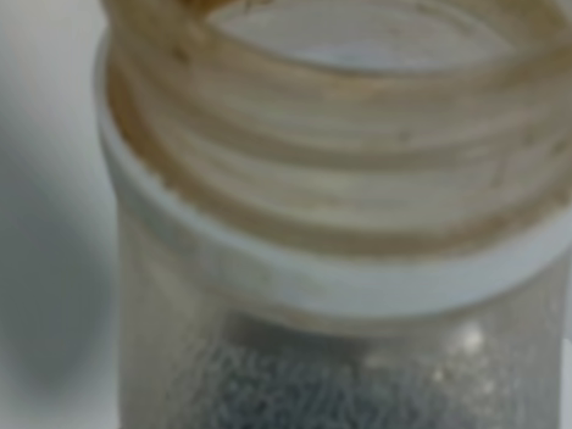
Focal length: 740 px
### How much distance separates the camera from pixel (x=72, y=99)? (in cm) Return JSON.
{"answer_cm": 25.1}

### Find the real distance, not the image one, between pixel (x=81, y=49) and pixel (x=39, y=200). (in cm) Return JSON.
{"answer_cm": 5.8}

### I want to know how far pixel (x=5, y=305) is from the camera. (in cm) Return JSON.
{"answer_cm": 21.6}

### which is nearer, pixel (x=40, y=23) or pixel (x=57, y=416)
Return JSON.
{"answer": "pixel (x=57, y=416)"}

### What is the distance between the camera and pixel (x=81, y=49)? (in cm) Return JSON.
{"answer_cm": 25.8}

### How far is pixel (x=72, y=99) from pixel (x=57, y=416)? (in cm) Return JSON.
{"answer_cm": 10.3}

